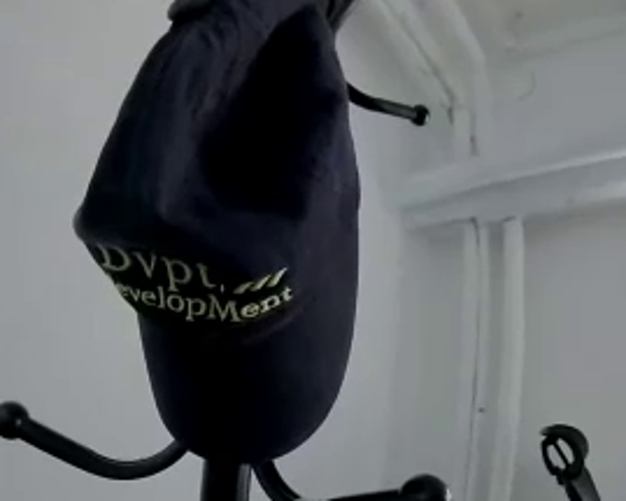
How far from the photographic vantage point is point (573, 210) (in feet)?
4.494

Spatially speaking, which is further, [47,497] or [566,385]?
[566,385]

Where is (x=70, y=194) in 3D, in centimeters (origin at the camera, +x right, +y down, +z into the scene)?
(-51.7, -14.0, 70.3)

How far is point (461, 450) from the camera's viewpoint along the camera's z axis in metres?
1.195

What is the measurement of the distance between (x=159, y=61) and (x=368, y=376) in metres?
1.382

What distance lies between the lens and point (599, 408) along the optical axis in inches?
40.26

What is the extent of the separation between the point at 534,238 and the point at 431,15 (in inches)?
45.04

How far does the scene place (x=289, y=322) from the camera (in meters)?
0.151

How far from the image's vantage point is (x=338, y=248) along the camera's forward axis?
0.161 metres

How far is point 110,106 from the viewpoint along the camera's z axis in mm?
803

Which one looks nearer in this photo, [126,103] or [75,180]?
[126,103]

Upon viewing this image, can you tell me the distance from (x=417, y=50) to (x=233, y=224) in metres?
1.869

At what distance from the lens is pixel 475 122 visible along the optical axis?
171.4 centimetres

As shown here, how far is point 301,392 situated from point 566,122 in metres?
1.903

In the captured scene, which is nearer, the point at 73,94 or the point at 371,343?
the point at 73,94

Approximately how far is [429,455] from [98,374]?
128.3 centimetres

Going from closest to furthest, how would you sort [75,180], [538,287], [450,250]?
[75,180] < [538,287] < [450,250]

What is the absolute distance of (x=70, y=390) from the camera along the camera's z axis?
1.982ft

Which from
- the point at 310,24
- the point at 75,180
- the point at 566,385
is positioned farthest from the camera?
the point at 566,385

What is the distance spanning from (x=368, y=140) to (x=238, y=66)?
1534mm

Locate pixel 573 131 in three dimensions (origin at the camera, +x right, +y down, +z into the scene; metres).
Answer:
(0.966, -0.501, 1.159)

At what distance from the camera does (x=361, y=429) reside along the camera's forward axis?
49.44 inches

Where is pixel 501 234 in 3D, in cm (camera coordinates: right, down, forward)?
(86.1, -10.4, 151.7)
